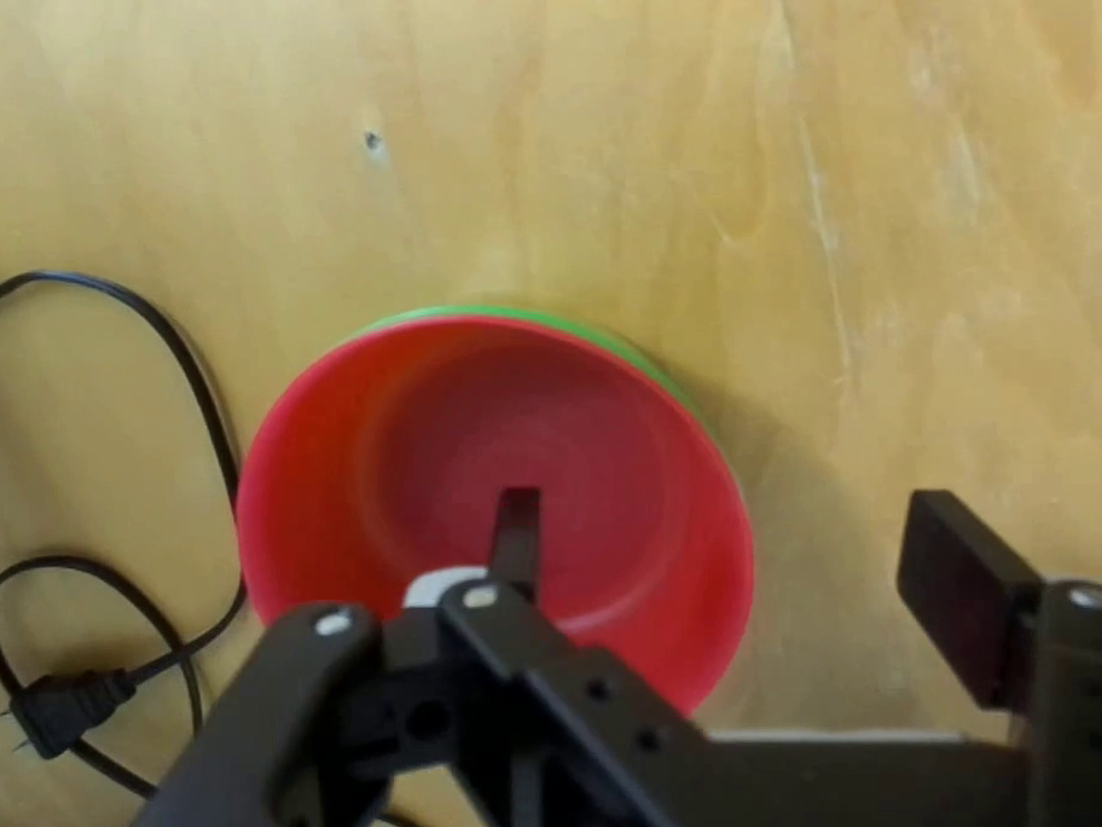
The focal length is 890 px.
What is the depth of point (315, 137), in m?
0.23
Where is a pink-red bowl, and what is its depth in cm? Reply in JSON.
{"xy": [550, 437], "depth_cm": 23.8}
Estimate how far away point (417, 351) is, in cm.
22.5
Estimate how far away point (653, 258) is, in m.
0.22
